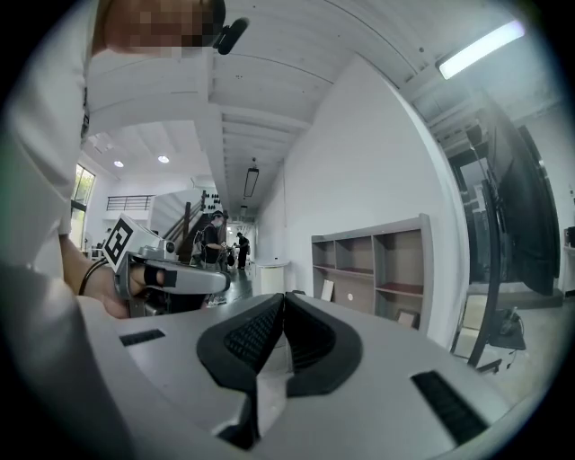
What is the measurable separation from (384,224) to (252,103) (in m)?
1.805

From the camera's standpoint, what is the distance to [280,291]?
161.7 cm

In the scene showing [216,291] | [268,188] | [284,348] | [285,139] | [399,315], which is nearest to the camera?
[216,291]

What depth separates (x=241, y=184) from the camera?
333.8 centimetres

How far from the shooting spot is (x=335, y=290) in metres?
1.062

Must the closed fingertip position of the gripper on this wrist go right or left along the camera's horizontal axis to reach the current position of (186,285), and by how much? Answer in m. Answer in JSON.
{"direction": "left", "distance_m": 0.111}

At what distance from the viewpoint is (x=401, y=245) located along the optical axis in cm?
59.4

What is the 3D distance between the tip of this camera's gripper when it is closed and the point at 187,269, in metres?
0.114

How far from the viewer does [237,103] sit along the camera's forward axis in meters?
1.172

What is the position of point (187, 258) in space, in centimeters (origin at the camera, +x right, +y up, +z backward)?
(-280.5, -89.5, -319.1)

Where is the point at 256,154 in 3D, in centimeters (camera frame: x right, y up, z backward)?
(-59.3, 132.6, -229.2)

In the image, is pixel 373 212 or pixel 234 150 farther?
pixel 234 150

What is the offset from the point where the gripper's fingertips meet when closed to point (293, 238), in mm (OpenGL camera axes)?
(74, -129, -1850)

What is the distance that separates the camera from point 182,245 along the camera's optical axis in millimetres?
3497

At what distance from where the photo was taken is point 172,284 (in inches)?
4.74

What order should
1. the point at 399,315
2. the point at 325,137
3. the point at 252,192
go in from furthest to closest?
the point at 252,192 > the point at 325,137 > the point at 399,315

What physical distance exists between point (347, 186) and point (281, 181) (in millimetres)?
1777

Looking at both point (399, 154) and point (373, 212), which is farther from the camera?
point (373, 212)

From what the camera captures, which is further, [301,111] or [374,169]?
[301,111]

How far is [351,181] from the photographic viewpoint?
3.109 ft

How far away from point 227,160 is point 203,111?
1.250m

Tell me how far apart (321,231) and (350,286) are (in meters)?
0.589

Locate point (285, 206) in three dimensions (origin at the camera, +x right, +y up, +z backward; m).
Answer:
(-0.060, 0.346, -2.341)

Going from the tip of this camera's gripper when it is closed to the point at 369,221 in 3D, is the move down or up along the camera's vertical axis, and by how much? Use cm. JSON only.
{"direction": "up", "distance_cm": 8.2}

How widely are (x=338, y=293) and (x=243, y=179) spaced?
120.97 inches

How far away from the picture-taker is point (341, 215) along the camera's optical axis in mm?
1058

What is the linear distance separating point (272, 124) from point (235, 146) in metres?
0.773
